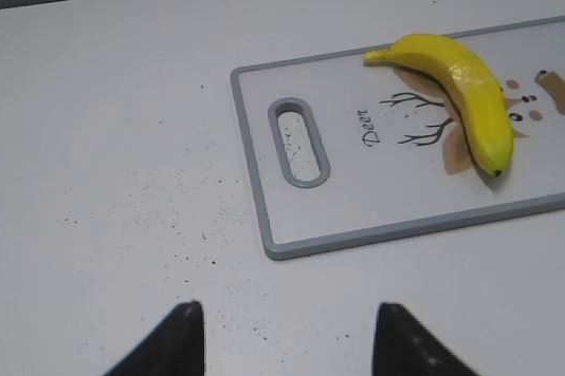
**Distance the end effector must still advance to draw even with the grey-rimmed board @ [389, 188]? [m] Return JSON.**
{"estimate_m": 0.297}

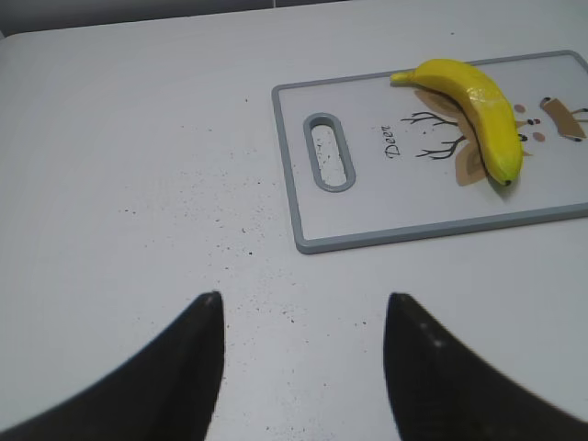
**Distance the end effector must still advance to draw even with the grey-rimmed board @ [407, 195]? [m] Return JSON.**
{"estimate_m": 0.293}

